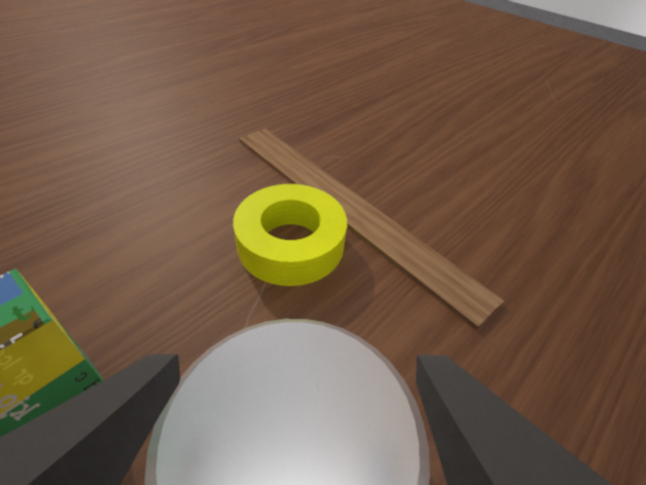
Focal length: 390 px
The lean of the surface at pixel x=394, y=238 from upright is 90 degrees.
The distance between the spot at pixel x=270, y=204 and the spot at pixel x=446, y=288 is 0.104 metres.
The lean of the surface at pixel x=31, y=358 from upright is 0 degrees.
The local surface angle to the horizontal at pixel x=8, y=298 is 0 degrees.
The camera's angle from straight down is 44 degrees.
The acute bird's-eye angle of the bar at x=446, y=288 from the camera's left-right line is 49 degrees.
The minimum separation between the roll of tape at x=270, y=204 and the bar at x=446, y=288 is 0.005 metres.
